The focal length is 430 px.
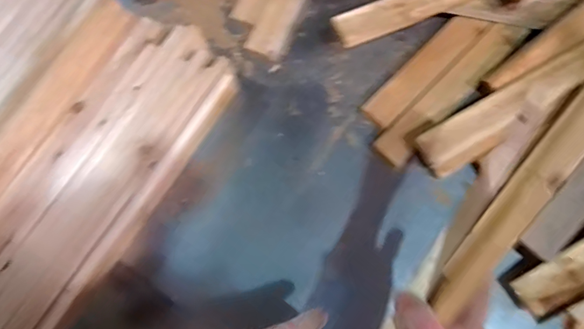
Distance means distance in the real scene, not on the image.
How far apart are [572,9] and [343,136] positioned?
42.1cm

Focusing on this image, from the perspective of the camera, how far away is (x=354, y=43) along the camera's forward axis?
648 millimetres

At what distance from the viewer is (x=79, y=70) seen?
67.6 centimetres

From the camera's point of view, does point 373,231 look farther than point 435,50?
No

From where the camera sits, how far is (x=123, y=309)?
1.354 meters

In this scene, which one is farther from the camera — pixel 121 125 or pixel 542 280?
pixel 121 125

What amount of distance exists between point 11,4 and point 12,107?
0.236 metres

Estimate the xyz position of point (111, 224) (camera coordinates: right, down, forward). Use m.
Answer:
(-0.255, 0.085, 0.614)

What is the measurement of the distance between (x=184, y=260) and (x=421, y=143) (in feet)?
1.276

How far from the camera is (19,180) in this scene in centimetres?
64.2

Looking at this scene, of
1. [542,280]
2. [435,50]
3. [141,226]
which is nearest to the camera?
[542,280]

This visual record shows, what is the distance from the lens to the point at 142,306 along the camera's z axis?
4.531 feet

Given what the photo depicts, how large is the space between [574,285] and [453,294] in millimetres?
298

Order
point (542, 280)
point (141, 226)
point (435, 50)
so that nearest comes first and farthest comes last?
point (542, 280) → point (141, 226) → point (435, 50)

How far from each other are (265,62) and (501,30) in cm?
40.1

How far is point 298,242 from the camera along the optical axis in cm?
63.2

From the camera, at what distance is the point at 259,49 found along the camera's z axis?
2.415 ft

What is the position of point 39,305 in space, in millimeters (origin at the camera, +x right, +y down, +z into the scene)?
(-344, 192, 592)

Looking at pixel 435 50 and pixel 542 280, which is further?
pixel 435 50

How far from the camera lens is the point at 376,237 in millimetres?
626

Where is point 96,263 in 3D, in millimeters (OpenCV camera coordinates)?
(-271, 138, 601)

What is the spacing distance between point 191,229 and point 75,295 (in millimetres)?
177

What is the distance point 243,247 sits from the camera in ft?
2.080
